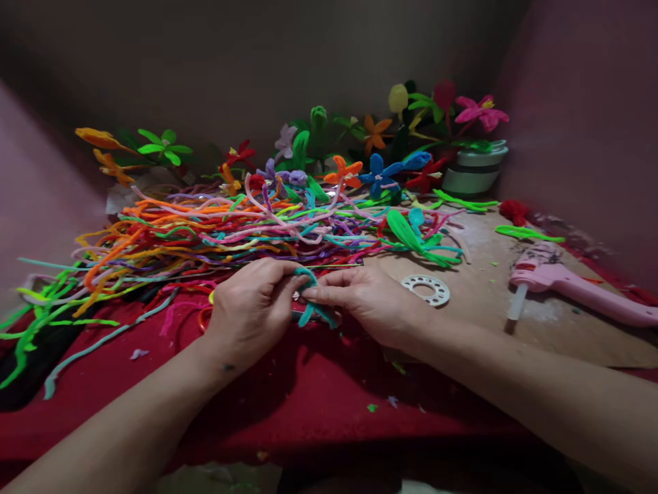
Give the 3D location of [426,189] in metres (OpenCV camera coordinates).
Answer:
(0.181, -0.144, 0.431)

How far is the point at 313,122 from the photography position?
0.349 meters

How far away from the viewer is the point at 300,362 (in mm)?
216

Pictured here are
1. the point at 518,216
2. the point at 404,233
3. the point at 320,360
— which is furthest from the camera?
the point at 518,216

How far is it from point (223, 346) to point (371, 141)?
1.620 ft

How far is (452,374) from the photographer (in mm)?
171

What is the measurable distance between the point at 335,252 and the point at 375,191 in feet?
0.598

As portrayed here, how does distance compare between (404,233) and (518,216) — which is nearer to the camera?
(404,233)

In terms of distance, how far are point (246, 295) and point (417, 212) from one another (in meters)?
0.305

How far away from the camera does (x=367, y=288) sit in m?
0.174

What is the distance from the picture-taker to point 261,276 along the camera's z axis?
16.1cm

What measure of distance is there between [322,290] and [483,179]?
404mm

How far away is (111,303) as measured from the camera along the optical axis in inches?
11.07

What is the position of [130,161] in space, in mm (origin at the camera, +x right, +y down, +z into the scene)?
(-378, -217, 375)

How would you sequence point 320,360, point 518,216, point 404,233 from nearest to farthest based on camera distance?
point 320,360 → point 404,233 → point 518,216

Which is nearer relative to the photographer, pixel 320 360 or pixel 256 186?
pixel 320 360

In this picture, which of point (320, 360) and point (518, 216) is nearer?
point (320, 360)

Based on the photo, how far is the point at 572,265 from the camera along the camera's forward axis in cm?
29.3

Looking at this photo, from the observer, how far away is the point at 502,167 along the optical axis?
397 mm

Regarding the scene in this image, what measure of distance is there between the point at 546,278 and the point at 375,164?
0.304 meters

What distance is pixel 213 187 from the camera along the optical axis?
45.6 centimetres

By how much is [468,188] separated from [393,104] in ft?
0.748

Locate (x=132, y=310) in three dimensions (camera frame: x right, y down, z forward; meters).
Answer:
(-0.268, 0.116, 0.269)
